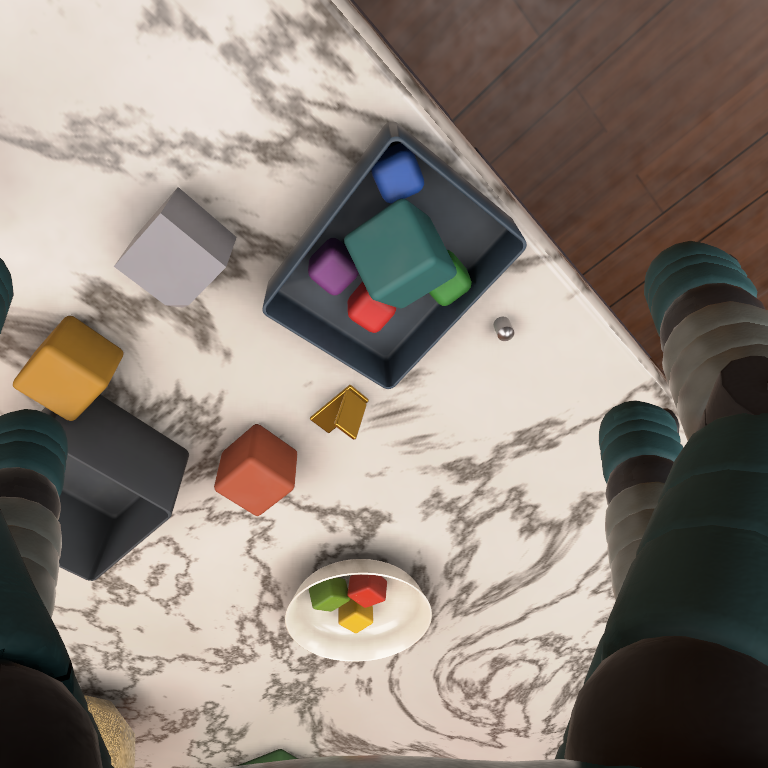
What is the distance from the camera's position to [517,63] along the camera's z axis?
131.8 cm

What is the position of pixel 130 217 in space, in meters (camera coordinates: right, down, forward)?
(-0.210, -0.138, 0.521)

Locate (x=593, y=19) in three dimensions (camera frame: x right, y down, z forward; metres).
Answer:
(0.425, -0.740, 1.278)

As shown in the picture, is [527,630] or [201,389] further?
[527,630]

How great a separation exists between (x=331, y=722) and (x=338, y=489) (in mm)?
519

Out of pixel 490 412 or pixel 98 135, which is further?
pixel 490 412

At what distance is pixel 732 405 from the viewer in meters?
0.072

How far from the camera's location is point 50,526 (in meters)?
0.109

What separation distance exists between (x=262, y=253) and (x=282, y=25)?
0.576 ft

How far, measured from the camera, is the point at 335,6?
44.4 centimetres

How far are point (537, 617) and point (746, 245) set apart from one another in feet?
3.949

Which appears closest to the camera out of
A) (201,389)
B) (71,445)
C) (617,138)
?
(71,445)

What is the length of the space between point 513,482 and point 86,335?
471mm

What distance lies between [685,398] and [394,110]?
45.3 cm

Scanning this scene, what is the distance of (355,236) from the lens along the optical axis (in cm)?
48.6

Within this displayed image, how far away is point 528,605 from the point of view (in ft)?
2.820

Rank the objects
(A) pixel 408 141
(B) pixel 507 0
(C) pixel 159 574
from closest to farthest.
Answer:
(A) pixel 408 141, (C) pixel 159 574, (B) pixel 507 0

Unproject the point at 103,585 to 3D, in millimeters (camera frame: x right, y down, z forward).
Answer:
(-351, 252, 788)

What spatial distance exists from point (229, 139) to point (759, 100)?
1.374 metres

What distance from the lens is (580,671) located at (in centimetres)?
96.4

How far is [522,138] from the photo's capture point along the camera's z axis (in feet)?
4.614

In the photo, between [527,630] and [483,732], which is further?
[483,732]

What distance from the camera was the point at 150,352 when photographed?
23.51 inches
